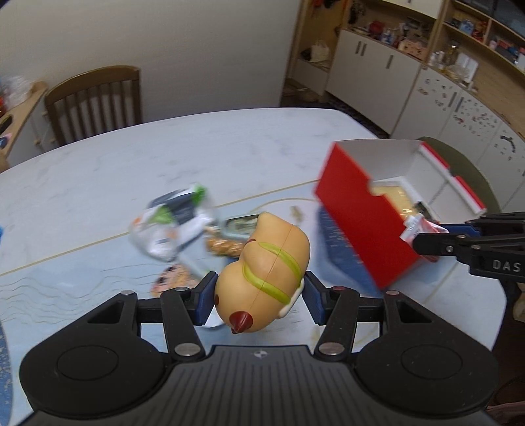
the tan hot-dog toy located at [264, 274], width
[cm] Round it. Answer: Approximately 4 cm.
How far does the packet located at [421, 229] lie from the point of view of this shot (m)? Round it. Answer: Looks like 0.19 m.
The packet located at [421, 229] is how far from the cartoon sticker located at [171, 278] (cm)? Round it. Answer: It comes to 26 cm.
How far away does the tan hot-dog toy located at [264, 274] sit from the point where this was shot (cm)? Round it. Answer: Approximately 12 cm.
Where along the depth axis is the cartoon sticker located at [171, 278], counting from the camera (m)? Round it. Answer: The cartoon sticker located at [171, 278] sits about 0.26 m away.
